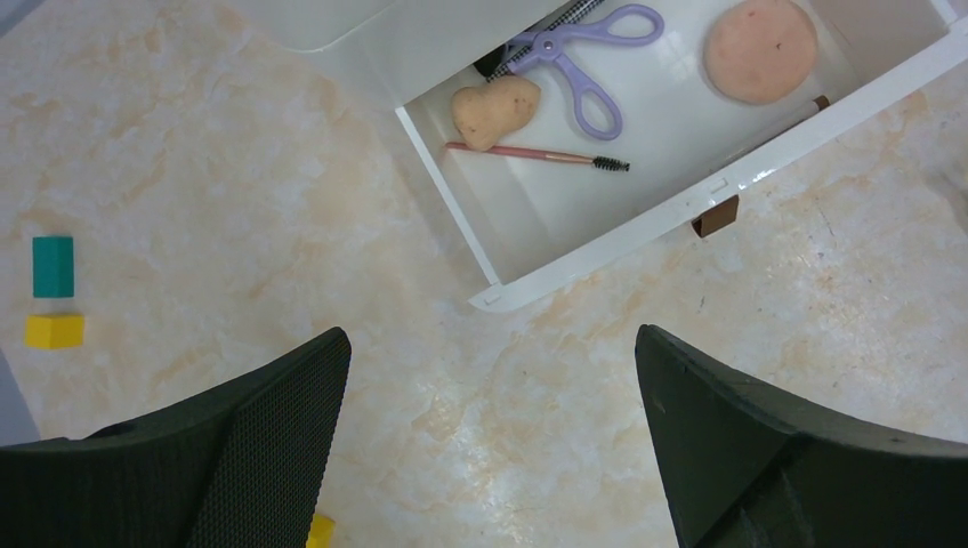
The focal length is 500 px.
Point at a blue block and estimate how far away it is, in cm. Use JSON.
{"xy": [51, 246], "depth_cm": 39.4}
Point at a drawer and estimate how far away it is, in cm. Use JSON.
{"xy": [553, 217], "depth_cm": 31.7}
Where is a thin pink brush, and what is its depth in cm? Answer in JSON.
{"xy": [610, 164], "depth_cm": 30.3}
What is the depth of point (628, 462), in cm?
31.8
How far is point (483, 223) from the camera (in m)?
0.317
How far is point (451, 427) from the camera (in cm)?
34.1
